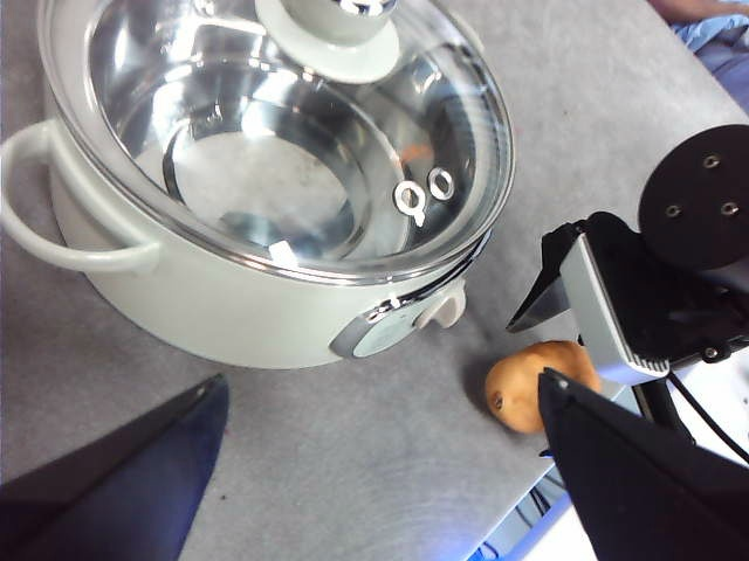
What vertical jog, in the gripper's frame, puts the fingertips in line with the lid at (321, 140)?
A. 31 mm up B. 31 mm down
A

Tell me the sideways distance I'd have to cover to line up with the orange-brown potato.
A. 88 mm to the left B. 88 mm to the right
B

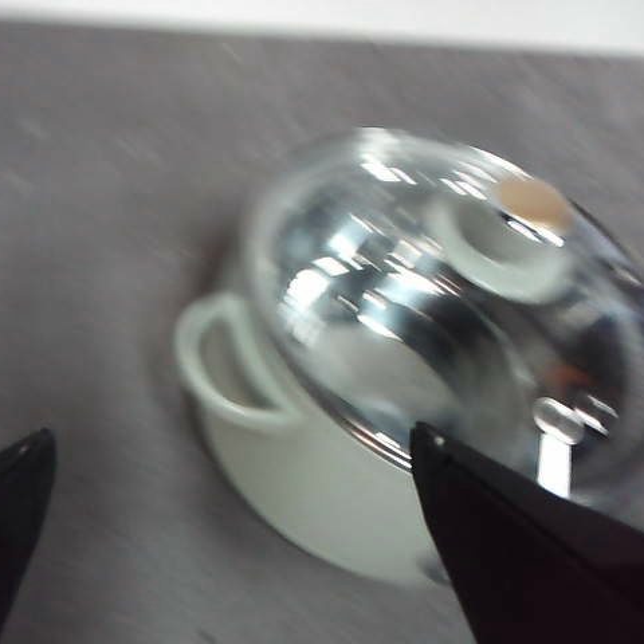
Tell me the sideways distance I'd have to cover to line up with the lid.
A. 139 mm to the left B. 139 mm to the right
B

